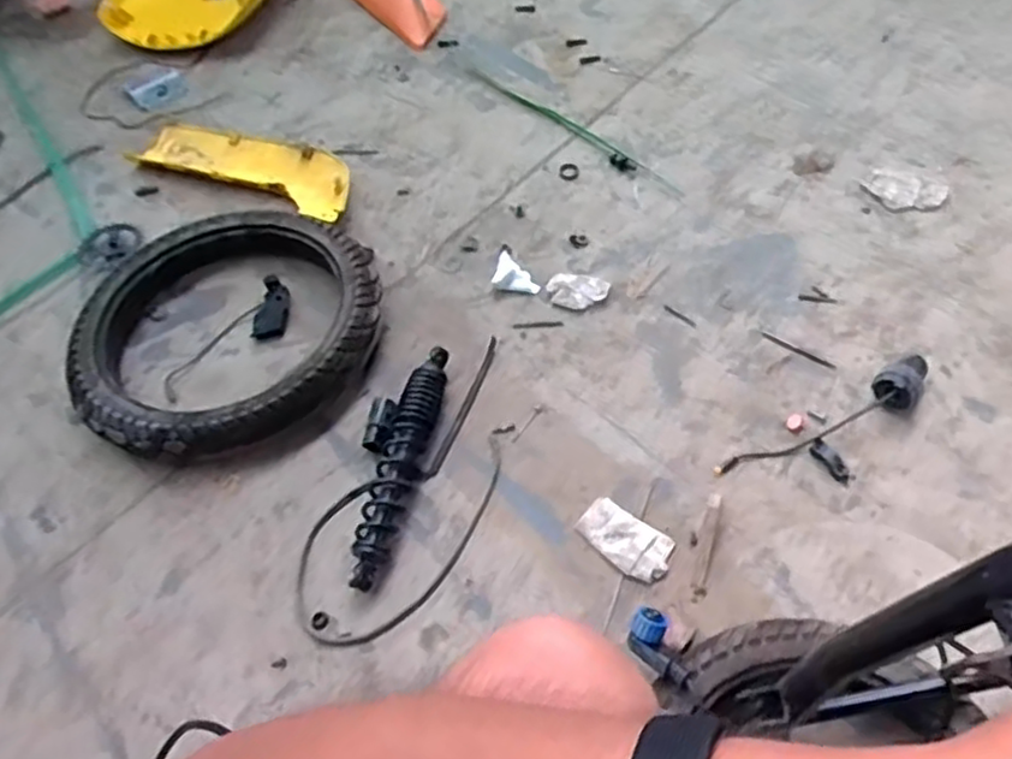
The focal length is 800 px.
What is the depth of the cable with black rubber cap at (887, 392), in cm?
91.1
